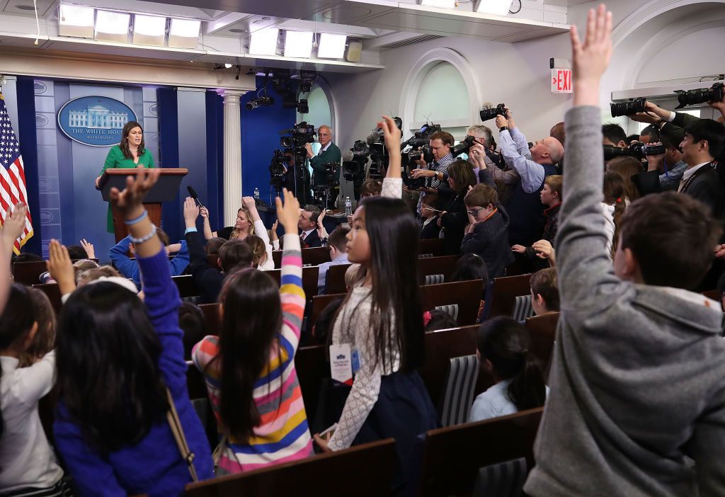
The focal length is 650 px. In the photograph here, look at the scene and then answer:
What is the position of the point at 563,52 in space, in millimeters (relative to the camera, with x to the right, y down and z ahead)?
(1980, -1931, 6379)

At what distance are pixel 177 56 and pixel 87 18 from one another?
1086mm

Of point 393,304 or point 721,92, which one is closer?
point 393,304

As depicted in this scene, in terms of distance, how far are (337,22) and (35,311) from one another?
4.70 meters

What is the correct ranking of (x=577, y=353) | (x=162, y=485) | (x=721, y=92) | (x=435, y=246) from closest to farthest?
(x=577, y=353)
(x=162, y=485)
(x=721, y=92)
(x=435, y=246)

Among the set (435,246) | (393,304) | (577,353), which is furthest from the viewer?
(435,246)

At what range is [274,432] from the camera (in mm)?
1660

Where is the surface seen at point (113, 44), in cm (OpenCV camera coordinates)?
(-273, -224, 710)

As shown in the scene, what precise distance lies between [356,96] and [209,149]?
7.69ft

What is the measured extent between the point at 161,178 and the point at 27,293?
3.26 m

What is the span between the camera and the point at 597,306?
101 centimetres

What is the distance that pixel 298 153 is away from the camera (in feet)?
29.0

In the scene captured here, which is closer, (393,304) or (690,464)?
(690,464)

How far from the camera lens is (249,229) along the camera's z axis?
4906 mm

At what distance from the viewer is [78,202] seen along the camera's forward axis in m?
8.88

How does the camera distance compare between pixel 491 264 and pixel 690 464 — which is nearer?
pixel 690 464

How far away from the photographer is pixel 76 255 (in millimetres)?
4344

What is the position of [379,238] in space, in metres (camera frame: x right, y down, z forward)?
(0.05, -0.03, 1.82)

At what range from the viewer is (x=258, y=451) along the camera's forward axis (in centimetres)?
166

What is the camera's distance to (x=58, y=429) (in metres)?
1.30

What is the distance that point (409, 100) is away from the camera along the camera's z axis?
8484 millimetres

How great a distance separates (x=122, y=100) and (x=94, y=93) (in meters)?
0.36

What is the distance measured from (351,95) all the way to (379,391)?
8.36 meters
